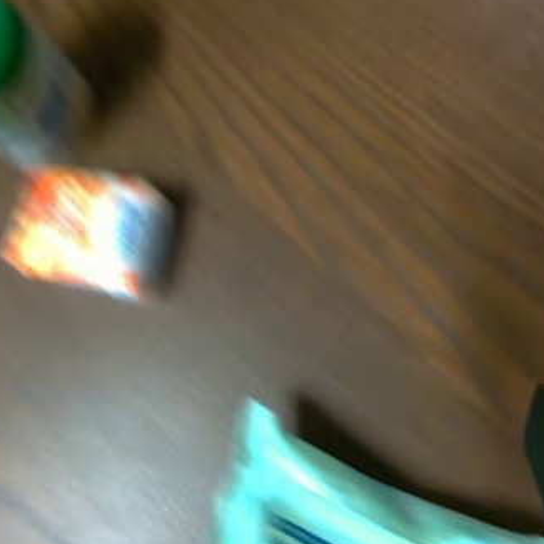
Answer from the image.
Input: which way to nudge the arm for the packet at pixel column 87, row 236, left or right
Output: left
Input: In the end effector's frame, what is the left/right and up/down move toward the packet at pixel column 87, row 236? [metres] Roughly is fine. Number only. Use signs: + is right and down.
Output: -0.08, 0.03
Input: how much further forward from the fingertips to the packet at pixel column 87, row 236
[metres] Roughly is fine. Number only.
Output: 0.17
